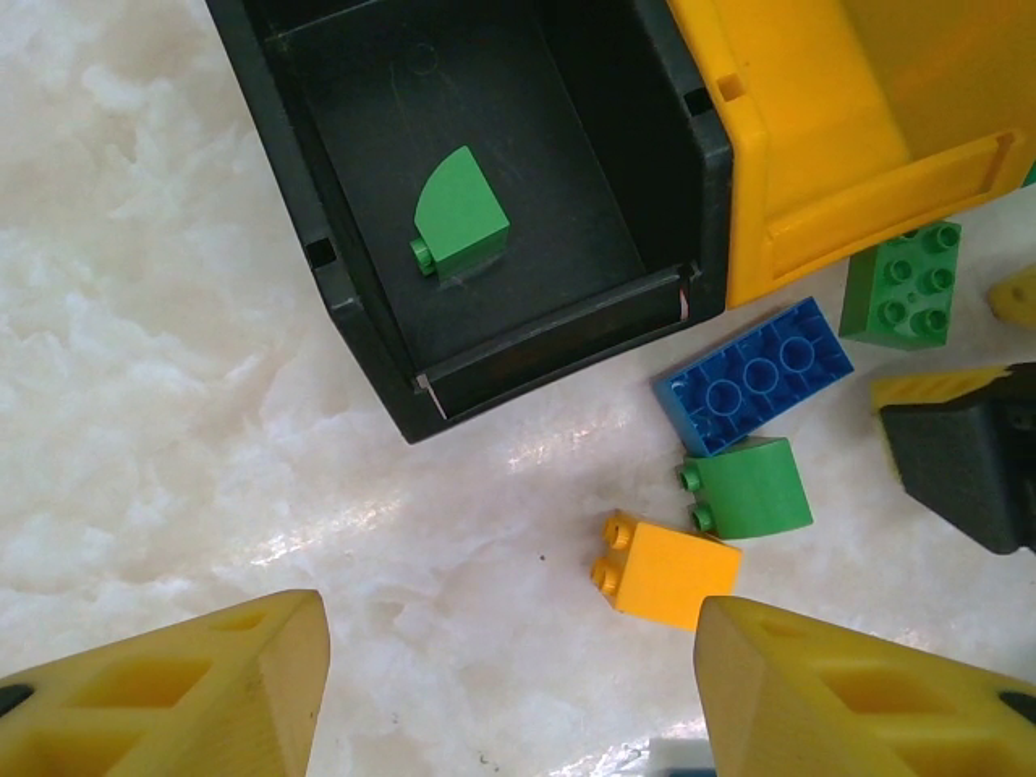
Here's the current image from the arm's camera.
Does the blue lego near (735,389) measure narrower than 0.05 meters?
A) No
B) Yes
B) Yes
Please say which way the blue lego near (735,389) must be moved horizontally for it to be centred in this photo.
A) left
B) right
A) left
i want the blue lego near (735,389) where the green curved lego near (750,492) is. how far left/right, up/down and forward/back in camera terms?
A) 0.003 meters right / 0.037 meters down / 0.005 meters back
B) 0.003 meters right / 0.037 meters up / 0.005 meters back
A) 0.003 meters right / 0.037 meters down / 0.005 meters back
